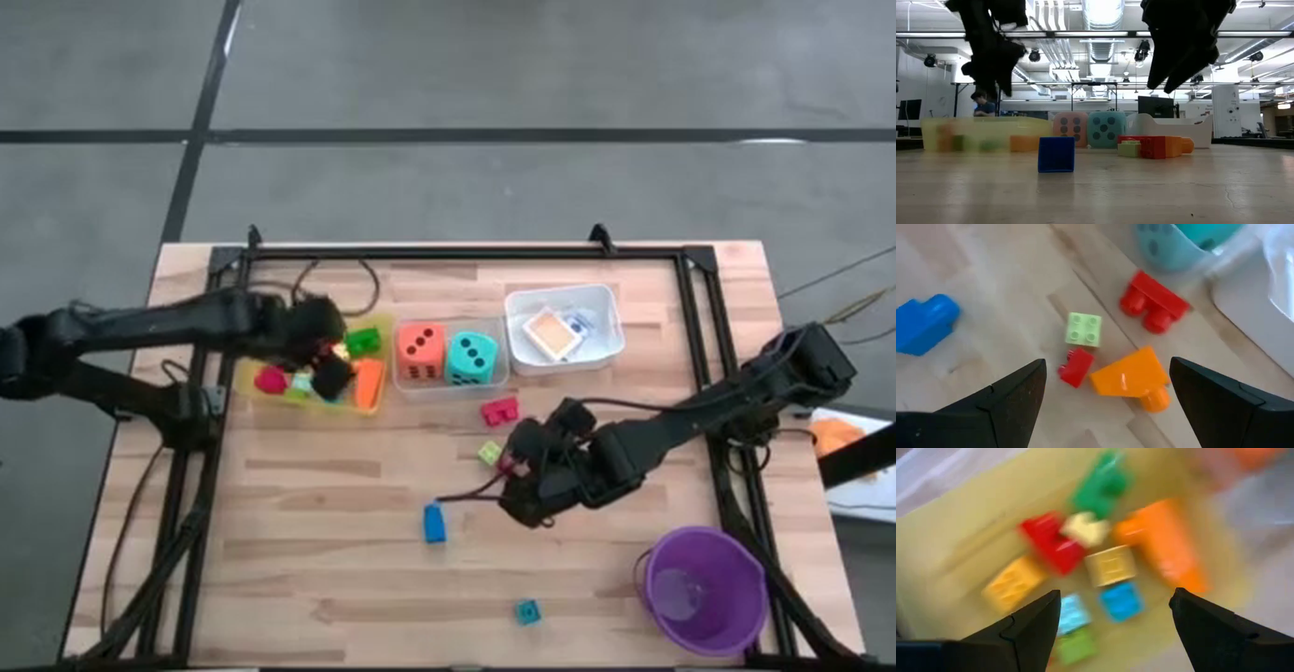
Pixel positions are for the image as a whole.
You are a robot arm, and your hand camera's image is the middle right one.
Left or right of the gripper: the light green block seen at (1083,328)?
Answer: I'm going with left.
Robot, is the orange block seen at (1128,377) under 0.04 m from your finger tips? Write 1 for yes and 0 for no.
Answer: 0
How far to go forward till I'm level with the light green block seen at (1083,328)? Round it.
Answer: Looks like 0.09 m.
